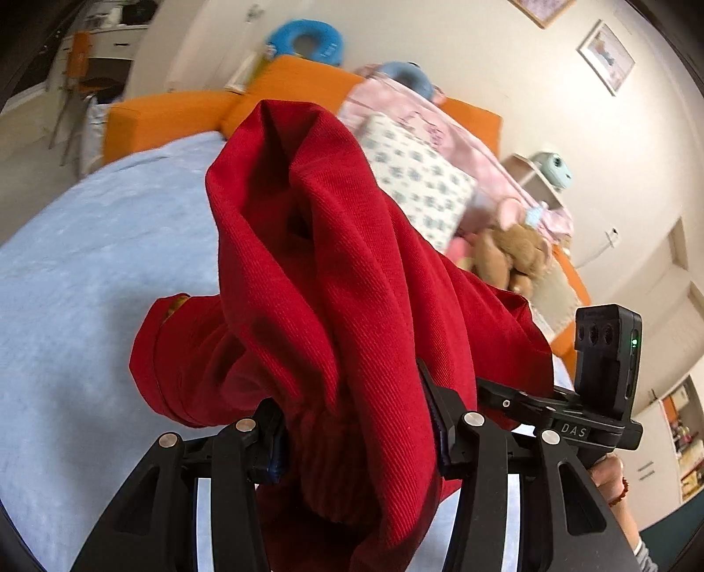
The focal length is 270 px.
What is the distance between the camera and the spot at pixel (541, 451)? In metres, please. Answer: ~0.061 metres
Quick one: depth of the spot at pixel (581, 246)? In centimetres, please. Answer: ~127.1 centimetres
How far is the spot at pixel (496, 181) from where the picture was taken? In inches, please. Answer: ~32.8 inches
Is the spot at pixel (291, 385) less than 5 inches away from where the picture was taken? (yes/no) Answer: yes
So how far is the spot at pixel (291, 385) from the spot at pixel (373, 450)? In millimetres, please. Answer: ~34 millimetres
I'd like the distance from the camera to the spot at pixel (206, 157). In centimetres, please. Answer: ~58.4 centimetres
